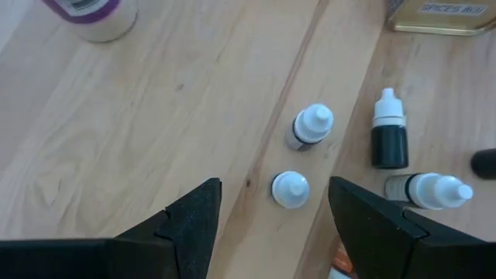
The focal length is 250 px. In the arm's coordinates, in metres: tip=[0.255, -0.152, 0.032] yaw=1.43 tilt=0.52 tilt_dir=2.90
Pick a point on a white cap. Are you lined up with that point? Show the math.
White cap: at (290, 183)
Going straight down, the gripper lands at: (262, 185)
Offset right in the image ≈ 0.012 m
Offset up in the image ≈ 0.001 m
Image right, in the arm's axes = (cos(yaw), sin(yaw)) = (cos(1.43), sin(1.43)) = (0.140, 0.990)
Image up, in the arm's axes = (-sin(yaw), cos(yaw)) = (-0.990, 0.140)
Move = offset right × image right + offset up × image up = 0.012 × (0.140, 0.990) + 0.001 × (-0.990, 0.140) = (0.001, 0.012) m
Target = tip + move = (0.255, -0.152) + (0.001, 0.012) = (0.256, -0.140) m
Distance to move = √(0.001² + 0.012²) = 0.012 m
Lined up (within 0.02 m)? 0.012 < 0.02, so yes
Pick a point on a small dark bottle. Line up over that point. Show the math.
Small dark bottle: at (390, 139)
Going straight down, the gripper lands at: (262, 185)
Offset right in the image ≈ 0.071 m
Offset up in the image ≈ 0.025 m
Image right, in the arm's axes = (cos(yaw), sin(yaw)) = (cos(1.43), sin(1.43)) = (0.140, 0.990)
Image up, in the arm's axes = (-sin(yaw), cos(yaw)) = (-0.990, 0.140)
Move = offset right × image right + offset up × image up = 0.071 × (0.140, 0.990) + 0.025 × (-0.990, 0.140) = (-0.015, 0.074) m
Target = tip + move = (0.255, -0.152) + (-0.015, 0.074) = (0.240, -0.078) m
Distance to move = √((-0.015)² + 0.074²) = 0.076 m
Already lined up (within 0.02 m)? 0.076 ≥ 0.02, so no
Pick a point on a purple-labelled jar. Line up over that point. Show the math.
Purple-labelled jar: at (101, 18)
Going straight down, the gripper lands at: (262, 185)
Offset right in the image ≈ -0.099 m
Offset up in the image ≈ 0.099 m
Image right, in the arm's axes = (cos(yaw), sin(yaw)) = (cos(1.43), sin(1.43)) = (0.140, 0.990)
Image up, in the arm's axes = (-sin(yaw), cos(yaw)) = (-0.990, 0.140)
Move = offset right × image right + offset up × image up = -0.099 × (0.140, 0.990) + 0.099 × (-0.990, 0.140) = (-0.112, -0.084) m
Target = tip + move = (0.255, -0.152) + (-0.112, -0.084) = (0.143, -0.236) m
Distance to move = √((-0.112)² + (-0.084)²) = 0.140 m
Already lined up (within 0.02 m)? 0.140 ≥ 0.02, so no
